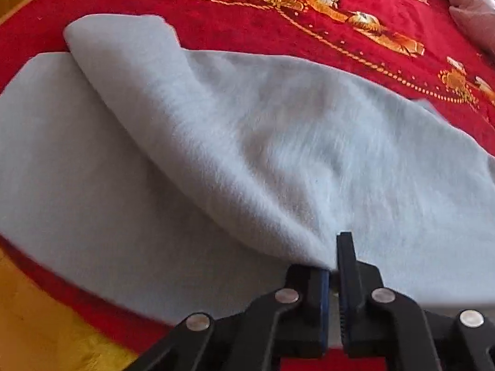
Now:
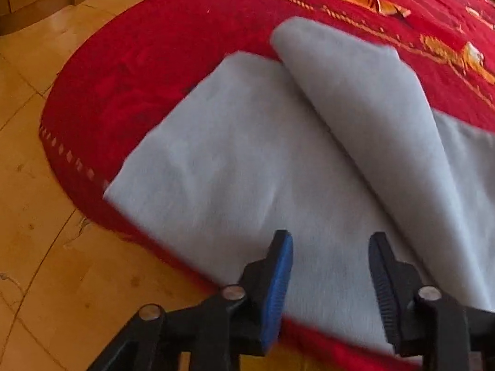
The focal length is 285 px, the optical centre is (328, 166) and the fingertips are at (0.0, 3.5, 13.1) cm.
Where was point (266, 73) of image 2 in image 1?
[52, 62]
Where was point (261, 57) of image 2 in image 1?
[55, 52]
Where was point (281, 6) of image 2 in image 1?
out of view
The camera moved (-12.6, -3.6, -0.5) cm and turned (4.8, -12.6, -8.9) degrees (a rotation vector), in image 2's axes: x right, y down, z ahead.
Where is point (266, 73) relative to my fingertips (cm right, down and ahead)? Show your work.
Match in image 1: (52, 62)
Lens distortion: too large to triangulate
Depth ≈ 18.7 cm
Right of the camera ≈ -4.3 cm
Down from the camera ≈ -6.4 cm
From the fingertips = (right, down, depth) − fingertips = (-4.3, -6.4, 18.7) − (0.0, 3.5, 13.1) = (-4.3, -9.9, 5.6) cm
Between the fingers? no
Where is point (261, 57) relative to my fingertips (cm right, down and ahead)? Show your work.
Match in image 1: (55, 52)
Lens distortion: too large to triangulate
Depth ≈ 19.6 cm
Right of the camera ≈ -4.9 cm
Down from the camera ≈ -8.0 cm
From the fingertips = (right, down, depth) − fingertips = (-4.9, -8.0, 19.6) − (0.0, 3.5, 13.1) = (-4.9, -11.5, 6.5) cm
Between the fingers? no
